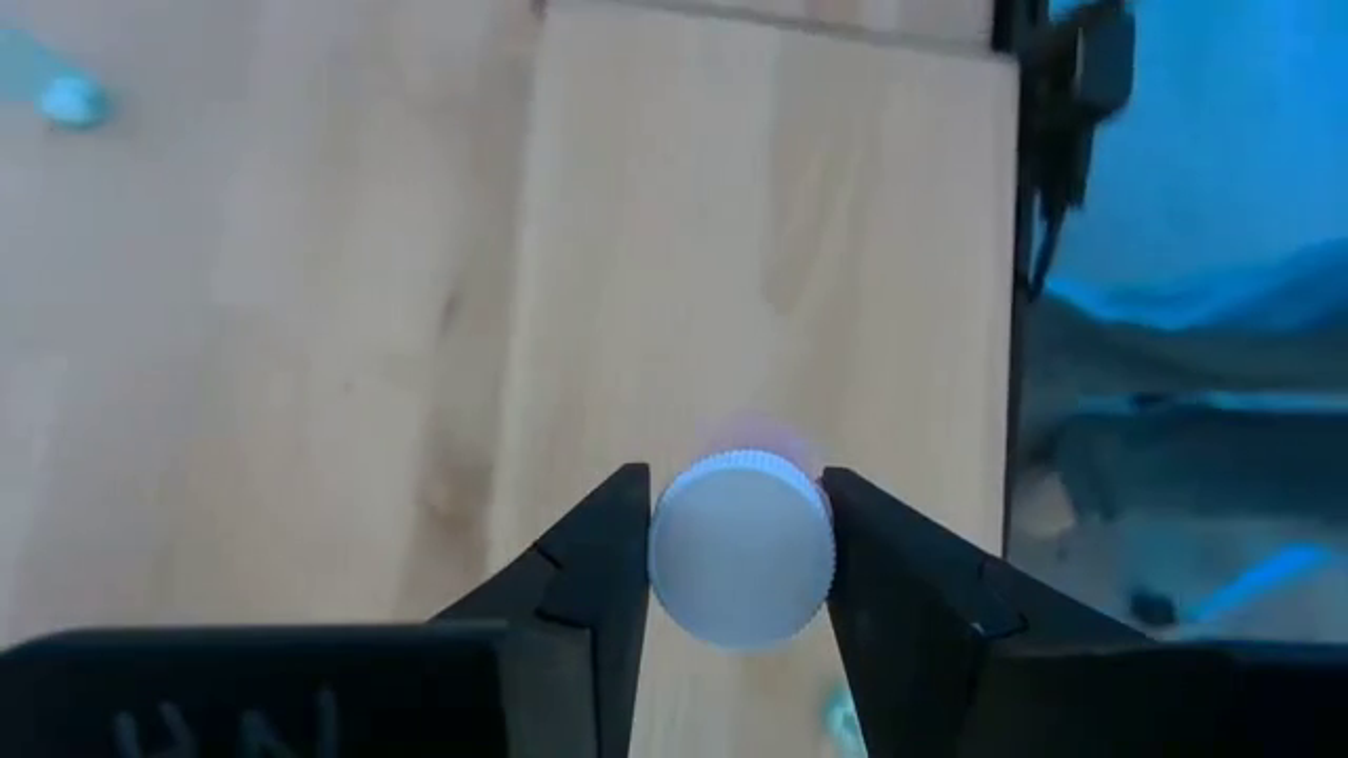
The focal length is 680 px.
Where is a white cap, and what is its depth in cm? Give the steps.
Position in the image: (742, 552)
Edge pixels: (741, 451), (741, 649)
Size in the image = 649 - 451 = 198 px
Actual size ≈ 2.7 cm
Distance from the camera = focal length · actual size / size in the image = 680 · 2.7 / 198 = 9.3 cm
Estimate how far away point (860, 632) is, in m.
0.091
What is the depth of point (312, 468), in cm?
28.1
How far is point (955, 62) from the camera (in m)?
0.281
